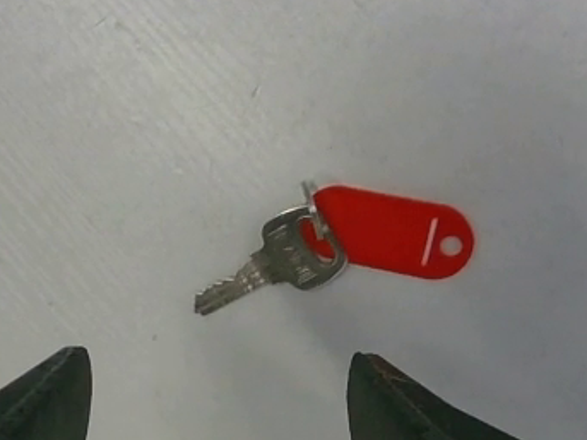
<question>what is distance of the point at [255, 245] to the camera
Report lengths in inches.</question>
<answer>8.1 inches</answer>
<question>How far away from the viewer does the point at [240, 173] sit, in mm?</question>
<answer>202 millimetres</answer>
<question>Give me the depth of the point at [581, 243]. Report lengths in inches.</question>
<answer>7.5 inches</answer>
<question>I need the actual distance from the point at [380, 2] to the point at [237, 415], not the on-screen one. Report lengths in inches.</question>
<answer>5.3 inches</answer>
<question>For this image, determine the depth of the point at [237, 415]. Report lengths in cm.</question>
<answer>22.4 centimetres</answer>
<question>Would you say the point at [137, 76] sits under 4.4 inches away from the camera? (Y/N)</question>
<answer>N</answer>
